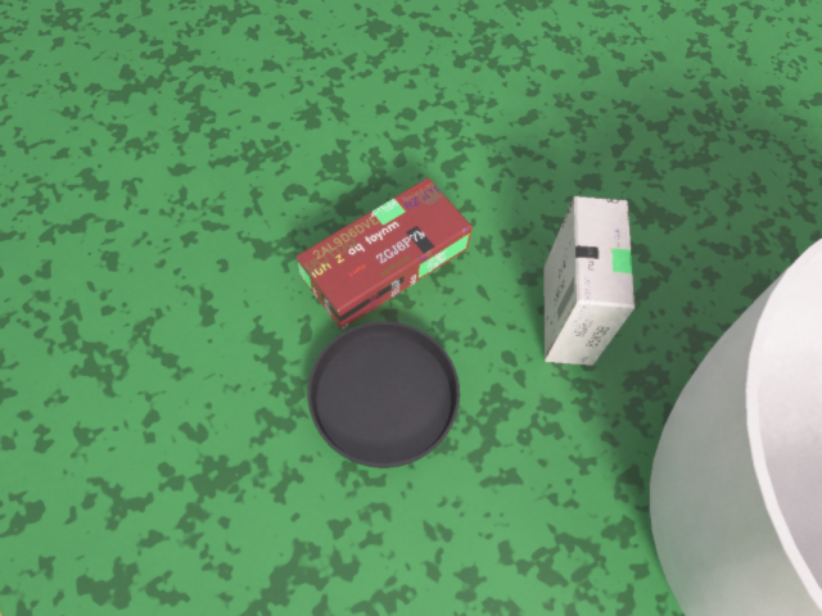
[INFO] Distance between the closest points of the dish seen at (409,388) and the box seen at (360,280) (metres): 0.004
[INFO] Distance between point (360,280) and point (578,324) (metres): 0.078
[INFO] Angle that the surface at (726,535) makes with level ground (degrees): 89
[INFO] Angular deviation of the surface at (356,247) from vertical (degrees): 90
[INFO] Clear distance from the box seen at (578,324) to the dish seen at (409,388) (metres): 0.034
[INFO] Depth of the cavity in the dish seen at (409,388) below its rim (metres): 0.007
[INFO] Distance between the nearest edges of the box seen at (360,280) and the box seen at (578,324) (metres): 0.031
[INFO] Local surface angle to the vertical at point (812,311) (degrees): 6
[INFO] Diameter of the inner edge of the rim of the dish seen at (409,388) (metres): 0.051
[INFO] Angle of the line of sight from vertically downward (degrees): 25
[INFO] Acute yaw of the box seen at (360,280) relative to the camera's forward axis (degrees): 49
